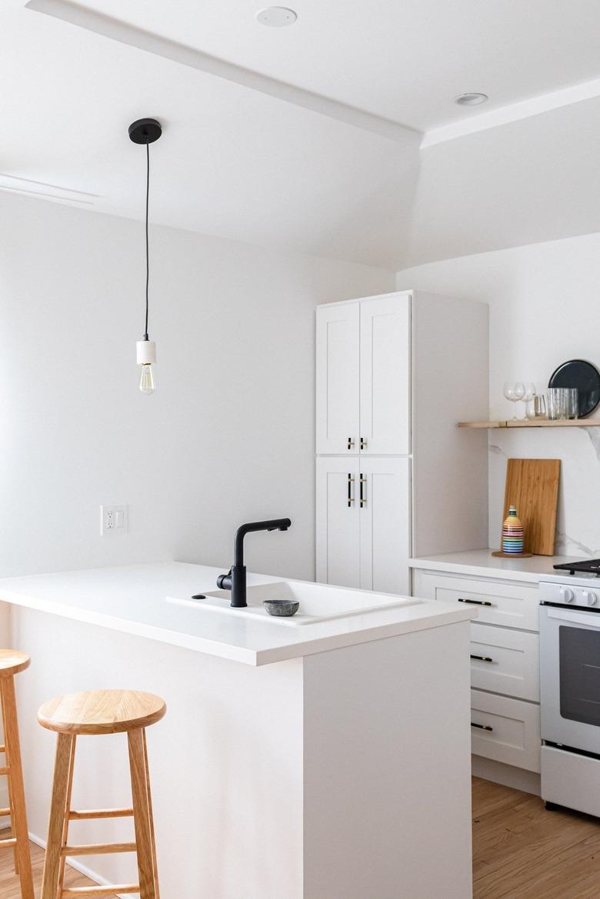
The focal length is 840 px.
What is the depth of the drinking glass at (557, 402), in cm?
369.9
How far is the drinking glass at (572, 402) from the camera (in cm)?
368.8
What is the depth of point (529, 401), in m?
3.836
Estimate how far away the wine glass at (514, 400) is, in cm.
380.5
